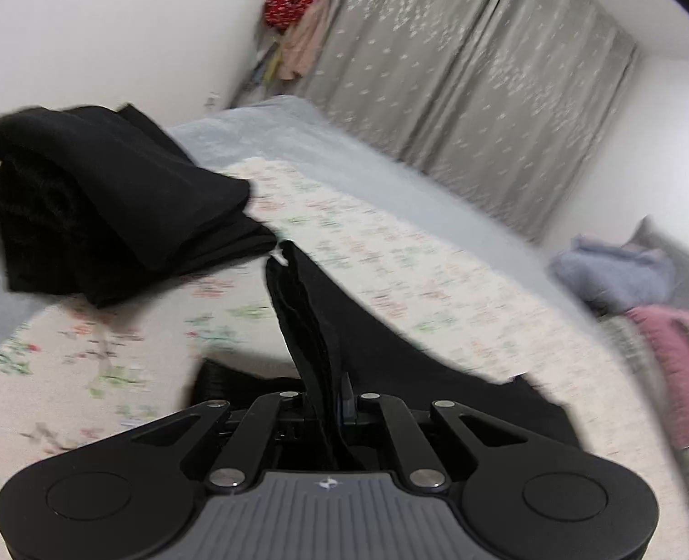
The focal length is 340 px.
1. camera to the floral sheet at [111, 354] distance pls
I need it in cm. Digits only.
16.5
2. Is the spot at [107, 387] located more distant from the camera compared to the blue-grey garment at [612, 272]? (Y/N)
N
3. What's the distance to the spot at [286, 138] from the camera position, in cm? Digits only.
81.5
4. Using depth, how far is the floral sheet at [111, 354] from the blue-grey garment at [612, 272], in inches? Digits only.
59.7
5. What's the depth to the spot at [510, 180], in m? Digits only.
2.229
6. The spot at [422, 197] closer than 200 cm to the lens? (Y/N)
Y
